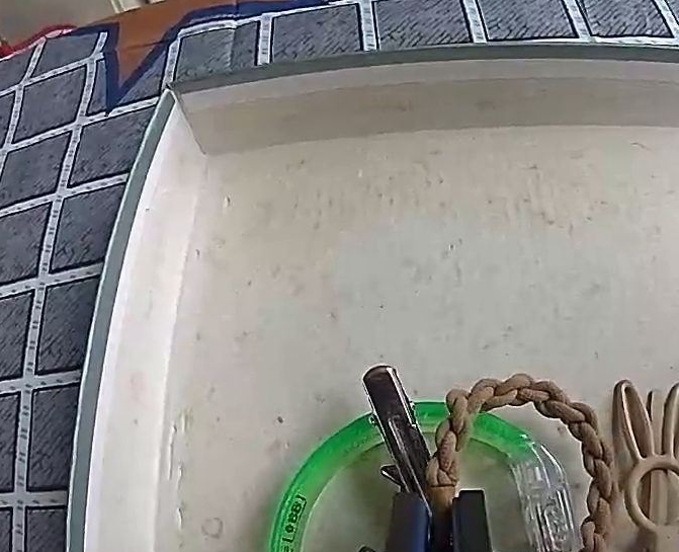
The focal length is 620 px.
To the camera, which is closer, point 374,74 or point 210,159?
point 374,74

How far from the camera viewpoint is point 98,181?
0.232 metres

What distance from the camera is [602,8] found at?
0.762 ft

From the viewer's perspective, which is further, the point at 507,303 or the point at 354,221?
the point at 354,221

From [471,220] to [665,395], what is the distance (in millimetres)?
77

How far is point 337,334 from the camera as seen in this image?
17.5cm

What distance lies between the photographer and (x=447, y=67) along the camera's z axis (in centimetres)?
18.6

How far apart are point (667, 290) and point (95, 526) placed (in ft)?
0.548

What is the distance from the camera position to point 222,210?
20.7cm

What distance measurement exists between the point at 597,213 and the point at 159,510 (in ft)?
0.511

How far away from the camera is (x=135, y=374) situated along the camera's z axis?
0.546ft

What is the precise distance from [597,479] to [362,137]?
0.134 metres

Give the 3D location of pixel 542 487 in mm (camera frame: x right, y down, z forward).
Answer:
(47, 50, 135)

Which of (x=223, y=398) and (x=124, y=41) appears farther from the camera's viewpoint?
(x=124, y=41)

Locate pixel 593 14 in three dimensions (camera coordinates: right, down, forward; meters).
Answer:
(0.101, -0.113, 0.231)

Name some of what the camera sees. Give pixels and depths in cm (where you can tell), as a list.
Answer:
- beige bunny clip (655, 479): 13.6 cm
- metal clip (392, 413): 13.4 cm
- green ring (299, 498)
- shallow white tray (436, 224): 18.8 cm
- beige braided hair tie (567, 438)
- clear clip (542, 503)

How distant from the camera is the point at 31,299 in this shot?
210mm

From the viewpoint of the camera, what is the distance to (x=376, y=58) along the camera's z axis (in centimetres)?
18.9
